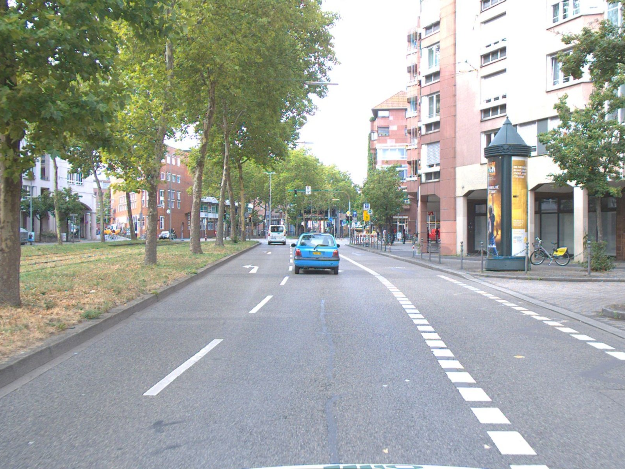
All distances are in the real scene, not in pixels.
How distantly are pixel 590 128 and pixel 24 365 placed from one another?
1931cm

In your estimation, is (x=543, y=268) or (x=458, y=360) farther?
(x=543, y=268)

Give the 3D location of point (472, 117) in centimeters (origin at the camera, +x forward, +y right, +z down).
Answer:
(3297, 847, -589)

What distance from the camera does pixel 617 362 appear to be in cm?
749

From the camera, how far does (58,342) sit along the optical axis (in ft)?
25.5

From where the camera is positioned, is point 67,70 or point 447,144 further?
point 447,144

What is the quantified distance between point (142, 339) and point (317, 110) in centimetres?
3624

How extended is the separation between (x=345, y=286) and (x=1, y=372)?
11.6m

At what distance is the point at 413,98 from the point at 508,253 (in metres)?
41.3

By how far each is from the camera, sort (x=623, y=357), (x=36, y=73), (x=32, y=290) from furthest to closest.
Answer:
(x=32, y=290) > (x=36, y=73) > (x=623, y=357)

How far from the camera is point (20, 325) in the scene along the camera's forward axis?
8463 mm

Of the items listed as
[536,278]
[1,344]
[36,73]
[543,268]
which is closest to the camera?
[1,344]

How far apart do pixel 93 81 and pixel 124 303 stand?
12.2 ft

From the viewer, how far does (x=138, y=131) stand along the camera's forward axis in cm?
2119

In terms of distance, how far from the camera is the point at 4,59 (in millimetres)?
8741

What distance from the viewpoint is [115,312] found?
10.5 metres

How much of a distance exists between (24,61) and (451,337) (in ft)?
23.9

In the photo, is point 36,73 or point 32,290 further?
point 32,290

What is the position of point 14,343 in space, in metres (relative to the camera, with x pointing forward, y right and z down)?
(7.20, -3.32, 1.16)

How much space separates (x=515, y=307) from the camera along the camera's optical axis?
12.8 m

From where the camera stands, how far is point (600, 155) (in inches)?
816

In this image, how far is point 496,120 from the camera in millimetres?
31346

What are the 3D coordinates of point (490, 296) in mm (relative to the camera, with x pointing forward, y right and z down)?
(15112, 4310, 1433)
